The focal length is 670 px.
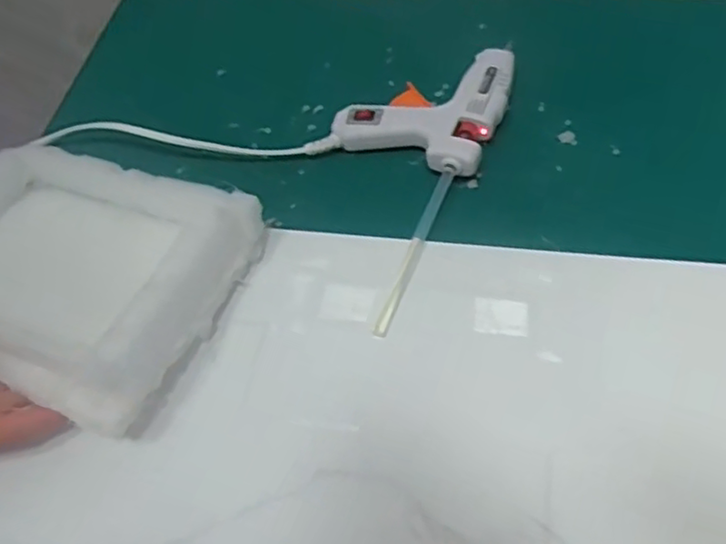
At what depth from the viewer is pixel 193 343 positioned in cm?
39.9

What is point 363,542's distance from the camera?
0.34 metres

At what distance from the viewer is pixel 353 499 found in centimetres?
35.0

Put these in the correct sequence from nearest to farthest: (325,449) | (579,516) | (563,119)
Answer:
1. (579,516)
2. (325,449)
3. (563,119)

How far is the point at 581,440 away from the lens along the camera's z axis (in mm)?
352

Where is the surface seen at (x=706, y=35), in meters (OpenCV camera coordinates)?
(0.282, -0.194, 0.534)

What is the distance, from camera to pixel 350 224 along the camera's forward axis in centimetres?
46.3

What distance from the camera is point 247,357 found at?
40.0 centimetres

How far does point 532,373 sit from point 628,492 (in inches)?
3.06

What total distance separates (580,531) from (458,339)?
0.394ft

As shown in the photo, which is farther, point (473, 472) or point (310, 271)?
point (310, 271)

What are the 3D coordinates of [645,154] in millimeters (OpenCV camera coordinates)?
(200, -83, 464)

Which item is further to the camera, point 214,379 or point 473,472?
point 214,379

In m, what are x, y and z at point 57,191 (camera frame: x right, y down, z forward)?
(-0.206, -0.055, 0.460)

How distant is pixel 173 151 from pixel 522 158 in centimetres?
25.3

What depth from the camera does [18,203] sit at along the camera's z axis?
46.1 centimetres

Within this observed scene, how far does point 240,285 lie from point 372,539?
6.86 inches

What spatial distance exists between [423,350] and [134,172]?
0.718 feet

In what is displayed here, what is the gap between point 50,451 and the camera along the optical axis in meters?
0.38

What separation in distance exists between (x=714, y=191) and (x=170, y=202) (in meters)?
0.36

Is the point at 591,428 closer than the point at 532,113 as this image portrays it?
Yes

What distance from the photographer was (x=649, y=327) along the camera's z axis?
381 millimetres

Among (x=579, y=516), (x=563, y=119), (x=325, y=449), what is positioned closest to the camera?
(x=579, y=516)
